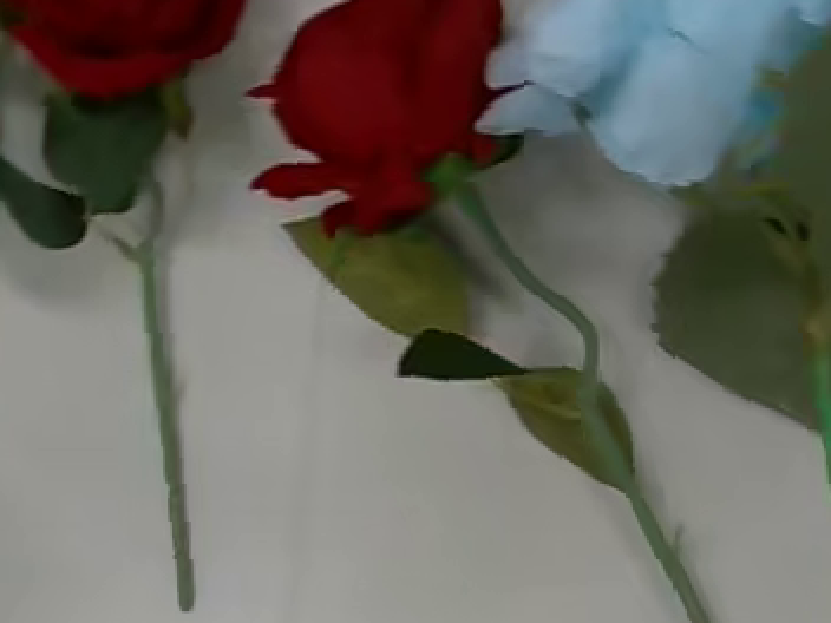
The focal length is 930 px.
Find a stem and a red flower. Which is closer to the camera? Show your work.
Stem: pixel (589, 385), depth ≈ 29.5 cm
Red flower: pixel (400, 74), depth ≈ 23.9 cm
Comparison: 23.9 < 29.5
Closer to the camera: red flower
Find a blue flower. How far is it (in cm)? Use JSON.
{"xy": [666, 43], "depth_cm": 20.2}
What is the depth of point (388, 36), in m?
0.24
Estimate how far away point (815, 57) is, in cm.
18.0
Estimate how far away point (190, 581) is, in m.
0.43
